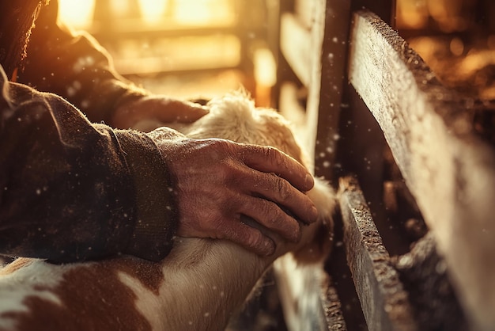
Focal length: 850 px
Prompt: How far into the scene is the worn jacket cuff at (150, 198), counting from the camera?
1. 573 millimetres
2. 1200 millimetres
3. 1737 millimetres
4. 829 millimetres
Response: 4

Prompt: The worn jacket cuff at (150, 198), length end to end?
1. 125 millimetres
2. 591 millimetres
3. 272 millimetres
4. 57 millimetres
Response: 1

